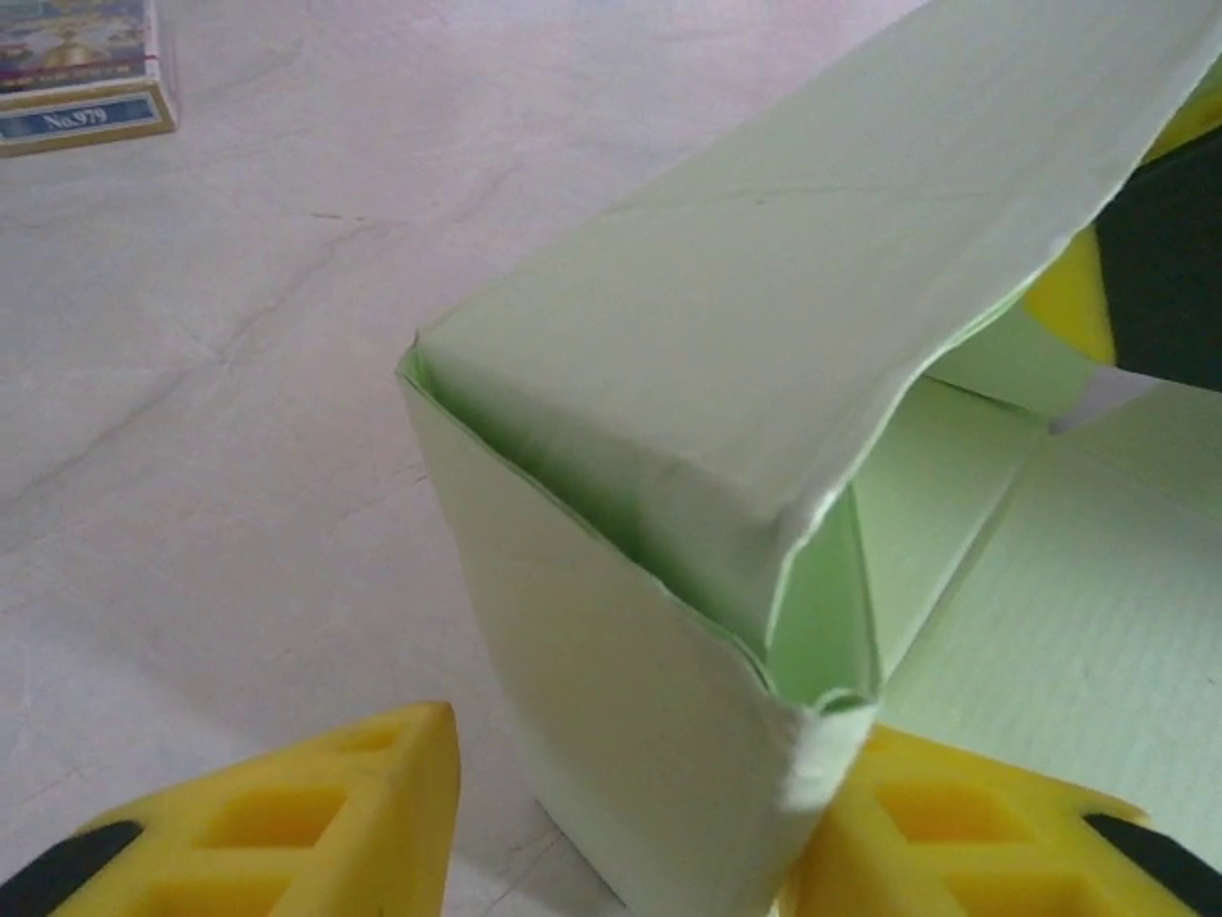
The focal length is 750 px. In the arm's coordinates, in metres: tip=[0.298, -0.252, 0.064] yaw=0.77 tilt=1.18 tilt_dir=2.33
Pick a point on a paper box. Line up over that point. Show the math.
Paper box: pixel (762, 344)
Spot straight below the gripper: (606, 744)
Error right in the image ~ 0.011 m
Error up in the image ~ 0.016 m
Image right, in the arm's axes = (cos(yaw), sin(yaw)) = (cos(0.77), sin(0.77)) = (0.718, 0.696)
Image up, in the arm's axes = (-sin(yaw), cos(yaw)) = (-0.696, 0.718)
Move = error right * image right + error up * image up = 0.011 * (0.718, 0.696) + 0.016 * (-0.696, 0.718) = (-0.003, 0.019) m
Target = tip + move = (0.298, -0.252) + (-0.003, 0.019) = (0.295, -0.233) m
Length of the move = sqrt((-0.003)**2 + 0.019**2) = 0.019 m
Already lined up (within 0.02 m)? 0.019 < 0.02, so yes
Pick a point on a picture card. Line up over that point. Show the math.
Picture card: pixel (75, 77)
Spot straight below the gripper: (606, 744)
Error right in the image ~ -0.183 m
Error up in the image ~ 0.238 m
Image right, in the arm's axes = (cos(yaw), sin(yaw)) = (cos(0.77), sin(0.77)) = (0.718, 0.696)
Image up, in the arm's axes = (-sin(yaw), cos(yaw)) = (-0.696, 0.718)
Move = error right * image right + error up * image up = -0.183 * (0.718, 0.696) + 0.238 * (-0.696, 0.718) = (-0.297, 0.044) m
Target = tip + move = (0.298, -0.252) + (-0.297, 0.044) = (0.001, -0.208) m
Length of the move = sqrt((-0.297)**2 + 0.044**2) = 0.300 m
Already lined up (within 0.02 m)? 0.300 >= 0.02, so no
